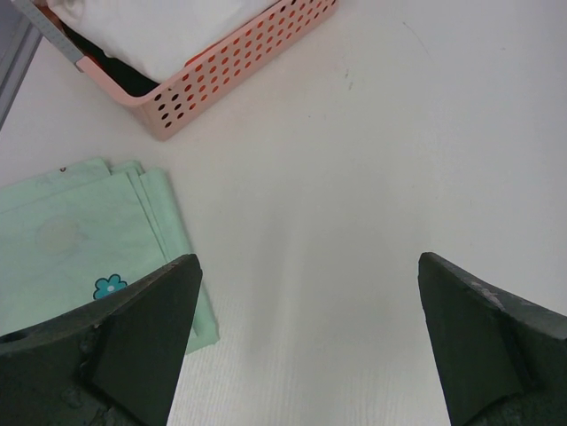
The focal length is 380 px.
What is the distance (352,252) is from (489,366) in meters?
0.282

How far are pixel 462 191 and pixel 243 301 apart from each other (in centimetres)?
25.2

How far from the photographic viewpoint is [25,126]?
0.392m

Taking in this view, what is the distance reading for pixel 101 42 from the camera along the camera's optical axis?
0.364 metres

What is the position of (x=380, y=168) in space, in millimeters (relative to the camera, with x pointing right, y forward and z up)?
(103, 396, 47)

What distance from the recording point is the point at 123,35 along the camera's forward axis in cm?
35.8

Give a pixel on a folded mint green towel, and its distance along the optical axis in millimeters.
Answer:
(65, 245), 342 millimeters

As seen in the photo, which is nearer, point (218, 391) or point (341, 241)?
point (218, 391)

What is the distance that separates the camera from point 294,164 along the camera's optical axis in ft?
1.290

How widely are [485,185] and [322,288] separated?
0.692ft

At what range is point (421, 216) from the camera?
1.251 ft

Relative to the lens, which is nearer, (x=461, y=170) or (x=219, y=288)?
(x=219, y=288)

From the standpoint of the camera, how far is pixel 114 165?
15.02 inches

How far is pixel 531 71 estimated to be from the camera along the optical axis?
44.8cm

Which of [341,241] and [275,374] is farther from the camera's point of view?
[341,241]

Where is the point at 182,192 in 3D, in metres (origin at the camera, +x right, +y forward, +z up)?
(-0.097, 0.379, 0.020)

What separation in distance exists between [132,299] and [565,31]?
613 mm

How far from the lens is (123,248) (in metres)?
0.345
